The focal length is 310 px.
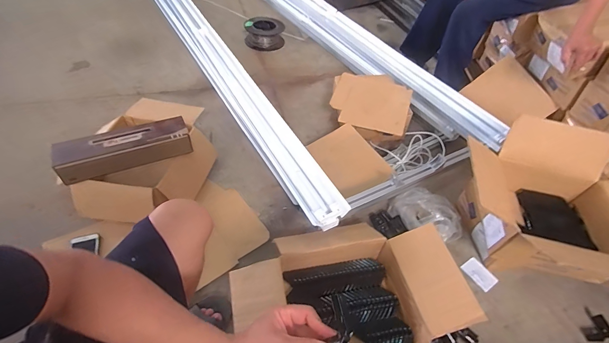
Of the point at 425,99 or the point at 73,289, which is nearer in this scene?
the point at 73,289

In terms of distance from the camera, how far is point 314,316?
433mm

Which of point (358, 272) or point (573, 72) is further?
point (573, 72)

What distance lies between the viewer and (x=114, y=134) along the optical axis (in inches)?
39.59

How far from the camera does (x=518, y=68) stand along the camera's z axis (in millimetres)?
1290

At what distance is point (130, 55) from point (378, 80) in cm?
138.5

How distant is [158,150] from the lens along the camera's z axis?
1008 mm

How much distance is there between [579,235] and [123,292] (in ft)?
3.93

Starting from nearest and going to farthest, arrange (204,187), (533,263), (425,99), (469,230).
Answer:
(533,263), (469,230), (204,187), (425,99)

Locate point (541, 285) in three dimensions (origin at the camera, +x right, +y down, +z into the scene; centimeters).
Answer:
(72.7, 34.9, 96.2)

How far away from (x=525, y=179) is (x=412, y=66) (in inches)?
28.09

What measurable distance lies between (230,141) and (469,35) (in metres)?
1.13

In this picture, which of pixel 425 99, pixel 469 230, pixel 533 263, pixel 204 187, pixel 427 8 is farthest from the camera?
pixel 427 8

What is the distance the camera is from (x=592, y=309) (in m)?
0.93

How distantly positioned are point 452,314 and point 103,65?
1.96 meters

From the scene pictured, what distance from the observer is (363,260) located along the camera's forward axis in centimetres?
93.8

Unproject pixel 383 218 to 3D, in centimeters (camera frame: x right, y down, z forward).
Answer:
(26.9, 16.1, 106.8)

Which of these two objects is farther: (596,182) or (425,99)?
(425,99)

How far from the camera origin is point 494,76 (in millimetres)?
1351

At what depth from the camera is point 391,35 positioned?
2.17m

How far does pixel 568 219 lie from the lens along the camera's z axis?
3.179 feet

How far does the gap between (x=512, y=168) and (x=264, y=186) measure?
82.2 cm

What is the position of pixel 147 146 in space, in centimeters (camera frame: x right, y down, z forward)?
(-49.3, -7.9, 98.4)
